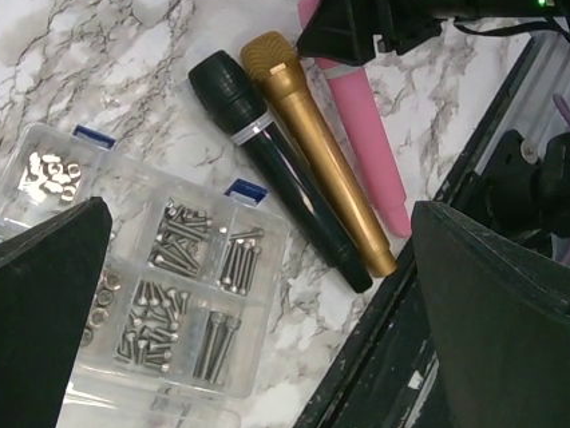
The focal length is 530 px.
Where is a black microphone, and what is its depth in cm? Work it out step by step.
Location: (224, 88)
Edge pixels: (204, 59), (360, 292)
Apparent span = sqrt((360 - 204)^2 + (292 - 59)^2) = 280 px
Actual span ≈ 23.2 cm
Distance from the camera = focal length * actual span / apparent span = 530 * 23.2 / 280 = 43.9 cm
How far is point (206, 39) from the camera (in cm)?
45.2
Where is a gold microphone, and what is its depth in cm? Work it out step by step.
Location: (269, 59)
Edge pixels: (257, 39), (395, 262)
Apparent span = sqrt((395 - 257)^2 + (262 - 39)^2) = 262 px
Actual span ≈ 22.8 cm
Distance from the camera = focal length * actual span / apparent span = 530 * 22.8 / 262 = 46.1 cm
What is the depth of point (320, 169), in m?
0.45
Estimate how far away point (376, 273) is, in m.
0.46
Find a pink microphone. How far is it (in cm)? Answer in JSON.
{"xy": [349, 82], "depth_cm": 45.2}
